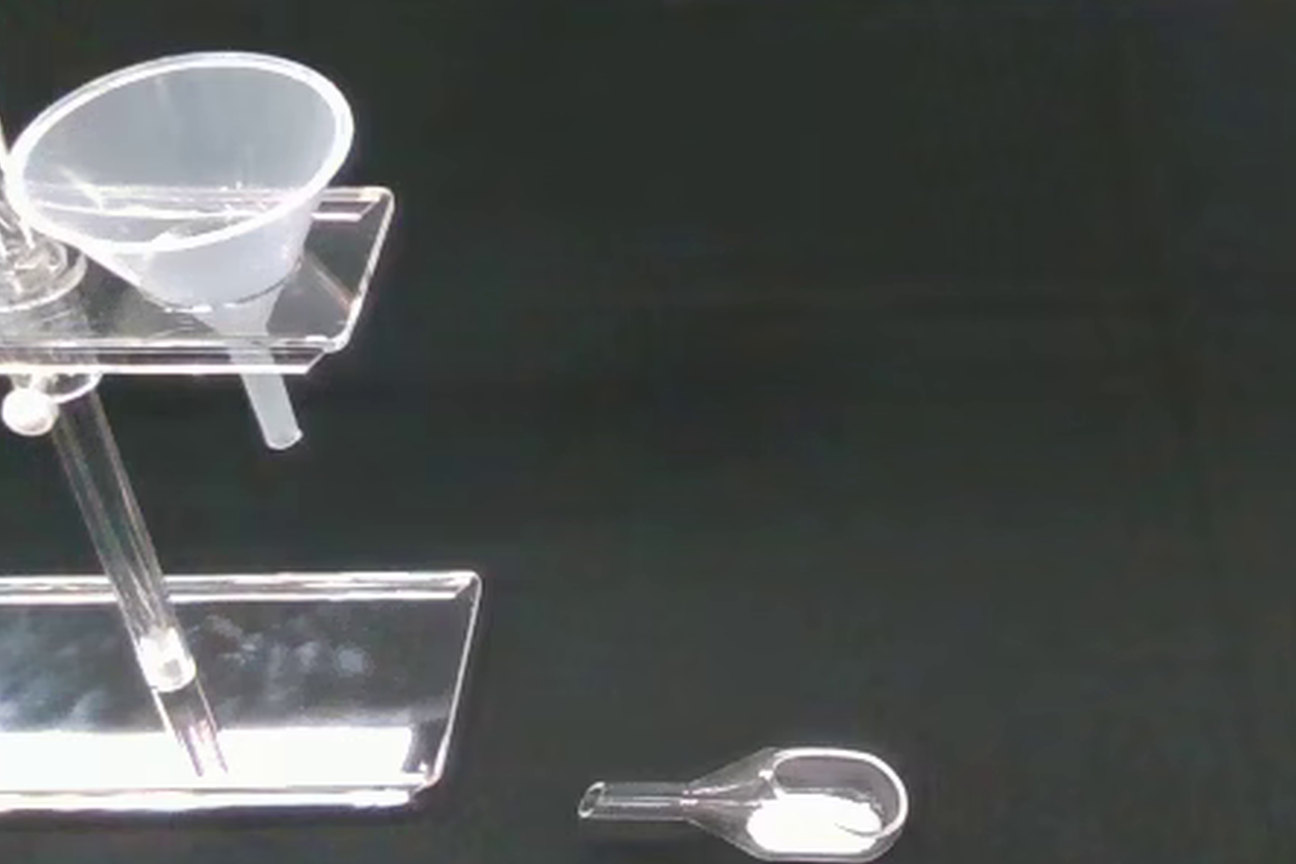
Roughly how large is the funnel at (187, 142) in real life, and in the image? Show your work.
Physical span ≈ 7.2 cm
Edges: (121, 275), (232, 53)
Span in pixels = √((232 - 121)² + (275 - 53)²) = 248 px
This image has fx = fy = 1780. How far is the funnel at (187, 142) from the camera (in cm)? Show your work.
Depth = focal length × physical span / span in pixels = 1780 × 7.2 / 248 = 51.7 cm
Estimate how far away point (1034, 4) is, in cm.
101.6
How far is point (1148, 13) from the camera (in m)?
1.010
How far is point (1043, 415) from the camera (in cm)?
74.8
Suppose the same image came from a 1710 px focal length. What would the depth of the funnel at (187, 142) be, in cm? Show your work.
Depth = focal length × physical span / span in pixels = 1710 × 7.2 / 248 = 49.6 cm
